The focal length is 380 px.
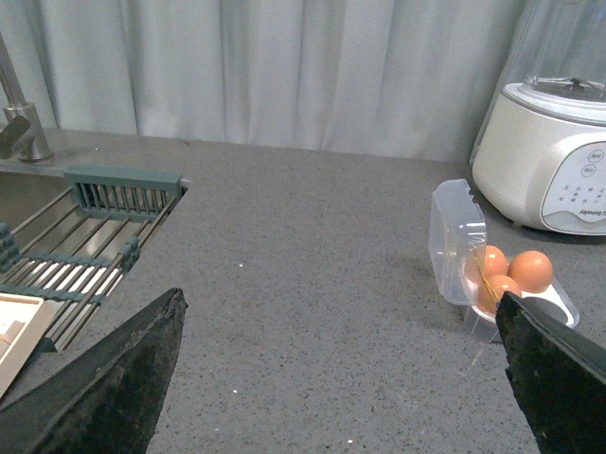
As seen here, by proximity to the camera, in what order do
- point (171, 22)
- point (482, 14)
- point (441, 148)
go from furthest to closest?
point (441, 148) → point (171, 22) → point (482, 14)

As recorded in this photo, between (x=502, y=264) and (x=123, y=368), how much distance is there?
398 millimetres

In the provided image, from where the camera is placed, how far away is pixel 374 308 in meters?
0.395

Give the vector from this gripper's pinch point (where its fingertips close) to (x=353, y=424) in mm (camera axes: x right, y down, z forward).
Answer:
(29, 128, 187)

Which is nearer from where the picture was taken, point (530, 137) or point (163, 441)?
point (163, 441)

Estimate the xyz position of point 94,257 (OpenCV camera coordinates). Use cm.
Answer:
(-29.9, 3.6, 53.8)

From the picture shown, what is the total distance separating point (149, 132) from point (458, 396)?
73.4 centimetres

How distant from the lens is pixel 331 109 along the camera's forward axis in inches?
27.80

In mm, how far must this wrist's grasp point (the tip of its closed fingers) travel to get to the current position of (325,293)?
312

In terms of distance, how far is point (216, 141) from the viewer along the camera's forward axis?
77.3cm

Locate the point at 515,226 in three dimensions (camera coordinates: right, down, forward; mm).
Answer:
(315, -10, 555)

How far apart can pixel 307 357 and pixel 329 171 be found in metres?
0.413

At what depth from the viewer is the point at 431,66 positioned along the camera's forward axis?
2.149ft

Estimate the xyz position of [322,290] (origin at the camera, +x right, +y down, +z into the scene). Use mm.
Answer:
(21, 63, 414)

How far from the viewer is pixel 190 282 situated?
0.414 m

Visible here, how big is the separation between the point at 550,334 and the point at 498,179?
0.536m

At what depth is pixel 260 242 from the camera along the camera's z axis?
19.10 inches

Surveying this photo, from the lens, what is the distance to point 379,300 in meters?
0.406

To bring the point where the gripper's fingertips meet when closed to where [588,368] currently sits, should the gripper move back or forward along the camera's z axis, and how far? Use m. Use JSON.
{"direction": "back", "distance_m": 0.032}

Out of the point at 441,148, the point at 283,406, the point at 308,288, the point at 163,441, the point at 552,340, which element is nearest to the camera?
the point at 552,340

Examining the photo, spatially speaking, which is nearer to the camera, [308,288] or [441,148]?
[308,288]

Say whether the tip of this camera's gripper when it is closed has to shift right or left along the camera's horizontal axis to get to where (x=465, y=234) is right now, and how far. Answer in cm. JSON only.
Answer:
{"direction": "right", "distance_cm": 12.3}

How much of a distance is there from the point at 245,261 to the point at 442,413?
0.259 meters

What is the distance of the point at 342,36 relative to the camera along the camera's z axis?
630 mm

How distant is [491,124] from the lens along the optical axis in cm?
57.8

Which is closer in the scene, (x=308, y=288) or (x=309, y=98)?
(x=308, y=288)

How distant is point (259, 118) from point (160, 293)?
1.461 feet
